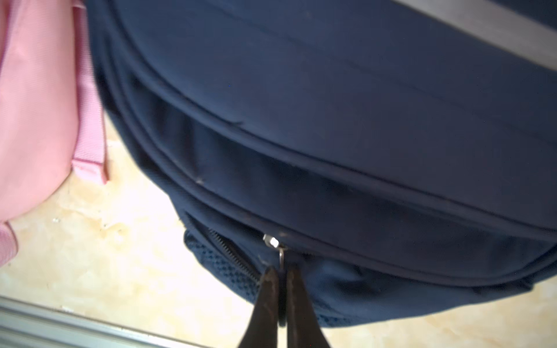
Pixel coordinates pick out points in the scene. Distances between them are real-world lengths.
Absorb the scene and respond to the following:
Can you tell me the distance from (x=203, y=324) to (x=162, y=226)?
10.3 centimetres

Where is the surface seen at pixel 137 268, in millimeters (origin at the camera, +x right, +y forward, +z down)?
(-128, 177, 81)

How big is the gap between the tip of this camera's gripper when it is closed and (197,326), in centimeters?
15.5

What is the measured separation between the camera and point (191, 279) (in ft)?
0.583

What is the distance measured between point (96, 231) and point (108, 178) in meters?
0.052

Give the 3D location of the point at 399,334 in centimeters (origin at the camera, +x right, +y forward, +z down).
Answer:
(11.0, 17.7, 13.7)

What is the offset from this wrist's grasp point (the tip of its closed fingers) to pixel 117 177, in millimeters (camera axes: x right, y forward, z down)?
(-128, 59, -47)

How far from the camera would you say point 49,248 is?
0.179 meters

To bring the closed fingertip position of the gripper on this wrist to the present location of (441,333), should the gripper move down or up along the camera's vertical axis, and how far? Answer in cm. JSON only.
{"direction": "down", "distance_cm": 8.2}

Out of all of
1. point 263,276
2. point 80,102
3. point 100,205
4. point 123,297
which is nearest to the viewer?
point 263,276

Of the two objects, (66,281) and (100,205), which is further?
(66,281)

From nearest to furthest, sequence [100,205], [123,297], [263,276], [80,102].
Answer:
[263,276] < [80,102] < [100,205] < [123,297]

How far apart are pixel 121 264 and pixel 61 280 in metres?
0.070

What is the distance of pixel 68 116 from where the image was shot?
138 mm

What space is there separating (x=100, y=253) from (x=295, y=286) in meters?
0.195

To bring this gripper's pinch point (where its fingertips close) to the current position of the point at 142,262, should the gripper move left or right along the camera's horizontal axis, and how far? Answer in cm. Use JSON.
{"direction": "left", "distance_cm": 12.2}

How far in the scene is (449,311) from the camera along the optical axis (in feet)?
0.541

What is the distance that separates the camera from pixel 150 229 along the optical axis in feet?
0.544

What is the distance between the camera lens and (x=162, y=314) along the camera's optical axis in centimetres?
19.0

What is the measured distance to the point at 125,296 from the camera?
0.615 ft

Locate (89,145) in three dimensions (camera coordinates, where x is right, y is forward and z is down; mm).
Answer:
(-144, 149, -19)

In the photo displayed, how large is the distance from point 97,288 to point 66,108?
157 mm

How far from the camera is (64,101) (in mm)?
132

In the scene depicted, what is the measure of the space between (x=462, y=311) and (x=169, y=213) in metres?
0.257

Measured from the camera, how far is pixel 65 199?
163 millimetres

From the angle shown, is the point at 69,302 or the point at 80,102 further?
the point at 69,302

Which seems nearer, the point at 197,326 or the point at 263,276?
the point at 263,276
